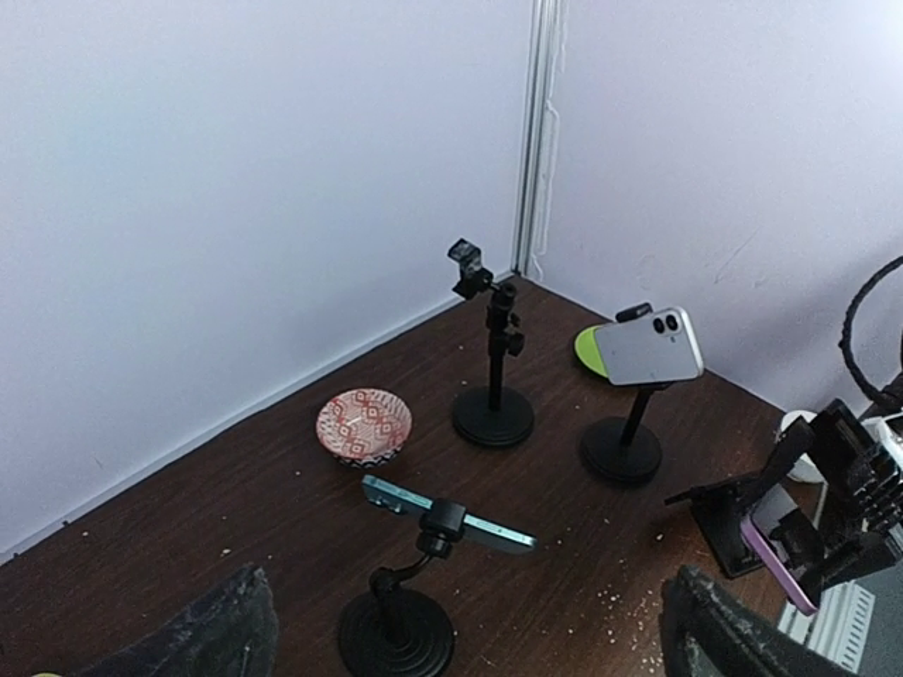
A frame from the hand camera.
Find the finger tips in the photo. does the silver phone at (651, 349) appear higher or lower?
higher

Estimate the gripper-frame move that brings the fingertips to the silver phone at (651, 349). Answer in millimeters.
181 mm right, 93 mm down, 348 mm forward

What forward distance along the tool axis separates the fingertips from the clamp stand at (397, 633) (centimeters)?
about 17.3 cm

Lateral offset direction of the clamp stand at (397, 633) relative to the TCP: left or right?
left

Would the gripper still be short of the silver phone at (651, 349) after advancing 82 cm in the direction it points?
no

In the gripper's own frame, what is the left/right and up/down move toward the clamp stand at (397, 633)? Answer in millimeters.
63 mm left, 297 mm down

